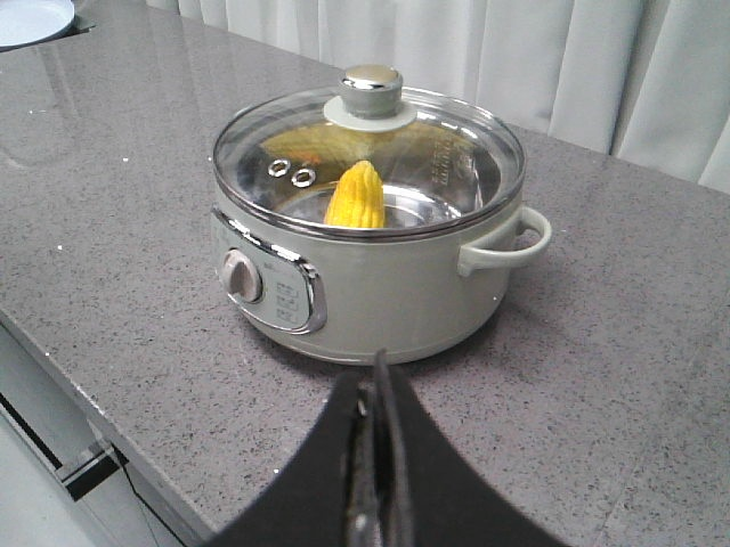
Input: On the screen, to get to the round knob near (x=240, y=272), which vertical direction does the white plate near (x=29, y=22) need to take?
Output: down
Input: In comparison with the round knob, is the white plate near (x=29, y=22) positioned left or right in the photo?
Output: left
Input: Which is it for the pot near (x=340, y=293) to reach the white plate near (x=29, y=22): farther from the camera, or closer to it?
Output: farther
